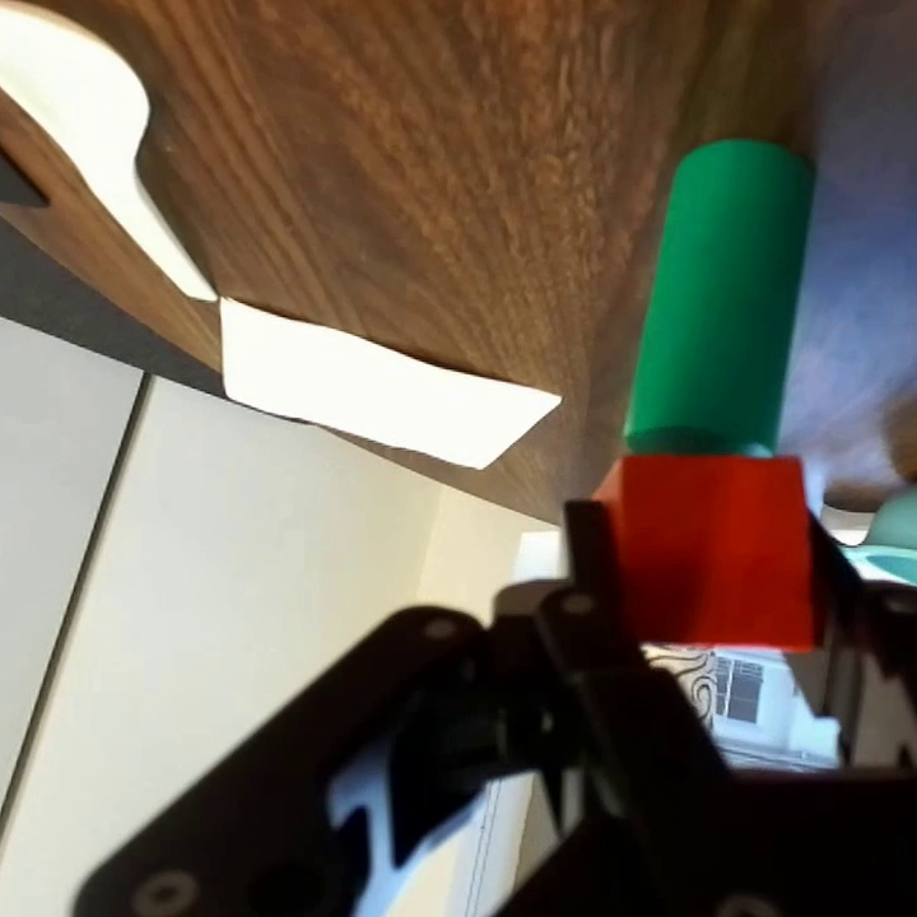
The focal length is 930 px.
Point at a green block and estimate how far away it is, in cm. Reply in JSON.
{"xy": [727, 293], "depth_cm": 17.4}
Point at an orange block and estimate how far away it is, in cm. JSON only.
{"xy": [713, 550], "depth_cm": 14.3}
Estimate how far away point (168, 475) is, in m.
1.510
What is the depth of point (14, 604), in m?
1.388
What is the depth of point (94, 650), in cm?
144.3
